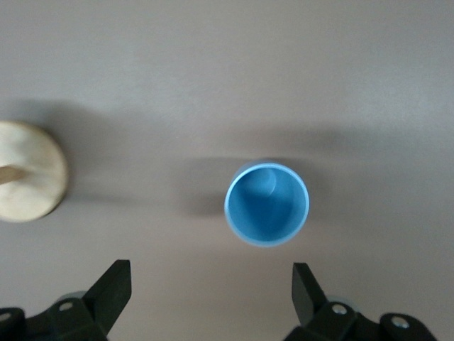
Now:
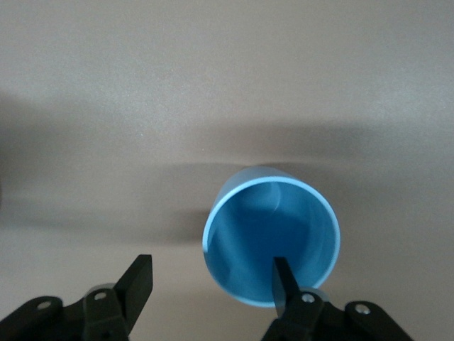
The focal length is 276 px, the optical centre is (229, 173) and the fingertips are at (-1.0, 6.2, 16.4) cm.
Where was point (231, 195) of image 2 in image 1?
[240, 177]
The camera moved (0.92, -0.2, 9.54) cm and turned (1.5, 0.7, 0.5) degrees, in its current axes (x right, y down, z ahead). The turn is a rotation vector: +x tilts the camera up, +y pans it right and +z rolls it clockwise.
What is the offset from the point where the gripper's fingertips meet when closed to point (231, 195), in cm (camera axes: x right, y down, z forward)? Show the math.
Same point in image 1: (240, 177)
Lens distortion: small, but the point shifts too little to triangulate reliably
Depth ≈ 15.9 cm
Right of the camera = (x − centre x) × depth ÷ focal length = (231 − 229) × 15.9 ÷ 276 = 0.1 cm
Down from the camera = (y − centre y) × depth ÷ focal length = (195 − 173) × 15.9 ÷ 276 = 1.3 cm
Offset = (right, down, depth) − fingertips = (0.1, 1.3, 15.9) − (-1.0, 6.2, 16.4) = (1.1, -4.9, -0.5) cm
Would the fingertips close on that exact spot? no
